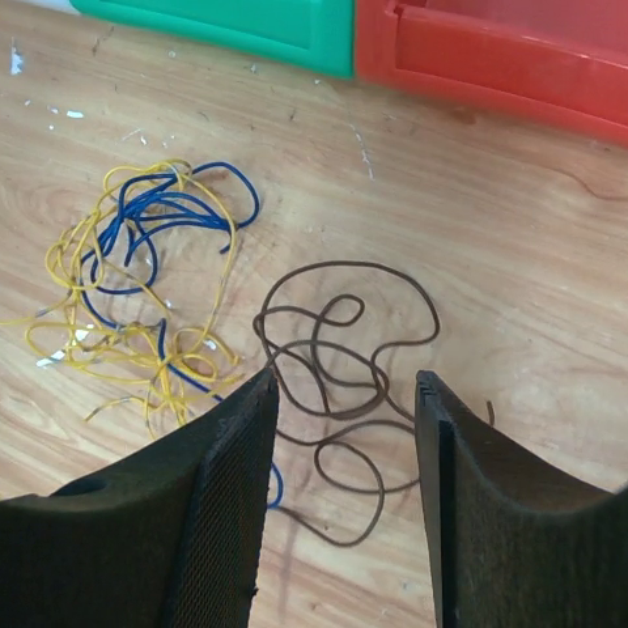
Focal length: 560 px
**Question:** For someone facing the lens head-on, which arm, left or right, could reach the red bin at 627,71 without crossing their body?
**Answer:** left

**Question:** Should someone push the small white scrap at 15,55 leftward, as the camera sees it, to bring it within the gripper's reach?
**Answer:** no

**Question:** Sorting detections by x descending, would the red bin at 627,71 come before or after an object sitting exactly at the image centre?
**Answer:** before

